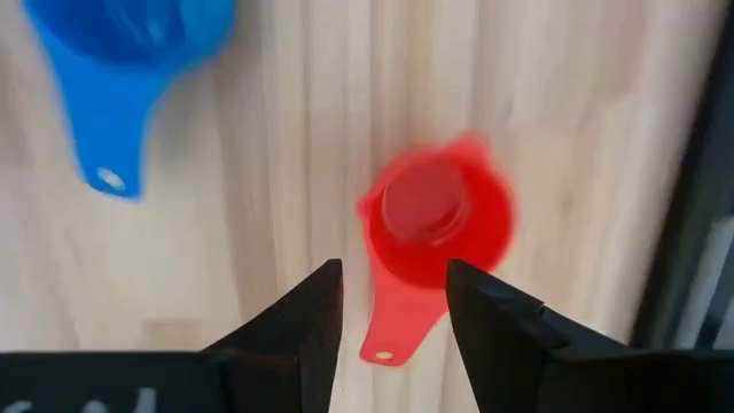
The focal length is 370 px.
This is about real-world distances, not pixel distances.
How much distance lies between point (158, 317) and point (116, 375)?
252mm

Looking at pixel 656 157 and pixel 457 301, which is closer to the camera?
pixel 457 301

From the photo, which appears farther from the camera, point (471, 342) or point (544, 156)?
point (544, 156)

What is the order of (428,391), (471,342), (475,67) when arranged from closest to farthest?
(471,342), (475,67), (428,391)

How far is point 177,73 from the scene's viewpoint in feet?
0.540

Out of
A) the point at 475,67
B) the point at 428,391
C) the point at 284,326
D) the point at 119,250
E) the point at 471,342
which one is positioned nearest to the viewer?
the point at 284,326

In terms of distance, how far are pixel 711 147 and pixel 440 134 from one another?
166 millimetres

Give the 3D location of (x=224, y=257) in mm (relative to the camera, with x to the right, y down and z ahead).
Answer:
(-91, 31, 241)

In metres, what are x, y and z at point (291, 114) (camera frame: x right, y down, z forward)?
(-0.042, -0.056, 0.217)

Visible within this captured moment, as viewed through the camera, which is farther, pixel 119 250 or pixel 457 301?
pixel 119 250

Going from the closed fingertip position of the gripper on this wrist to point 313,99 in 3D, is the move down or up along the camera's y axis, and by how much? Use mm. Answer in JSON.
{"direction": "up", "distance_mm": 83}

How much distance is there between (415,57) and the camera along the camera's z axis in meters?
0.212

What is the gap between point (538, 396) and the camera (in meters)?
0.061

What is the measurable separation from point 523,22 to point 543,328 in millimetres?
202

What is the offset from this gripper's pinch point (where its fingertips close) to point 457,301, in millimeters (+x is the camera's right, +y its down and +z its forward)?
(14, 5, -14)

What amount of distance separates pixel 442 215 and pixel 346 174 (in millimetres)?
66

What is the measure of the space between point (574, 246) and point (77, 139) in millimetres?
296

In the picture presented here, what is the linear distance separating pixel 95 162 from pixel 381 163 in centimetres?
15.0

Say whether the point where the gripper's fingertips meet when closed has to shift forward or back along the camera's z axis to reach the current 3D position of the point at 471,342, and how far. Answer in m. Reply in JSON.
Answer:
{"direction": "back", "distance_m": 0.023}

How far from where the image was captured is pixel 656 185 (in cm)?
24.3

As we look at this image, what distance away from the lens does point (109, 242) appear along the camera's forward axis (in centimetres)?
23.4

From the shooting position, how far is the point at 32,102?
20.8cm

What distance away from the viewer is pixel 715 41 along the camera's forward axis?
214 millimetres

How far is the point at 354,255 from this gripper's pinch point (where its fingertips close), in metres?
0.138

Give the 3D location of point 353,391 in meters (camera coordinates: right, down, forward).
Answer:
(-0.007, 0.137, 0.278)

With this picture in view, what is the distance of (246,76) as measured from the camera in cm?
21.0

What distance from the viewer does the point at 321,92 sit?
215mm
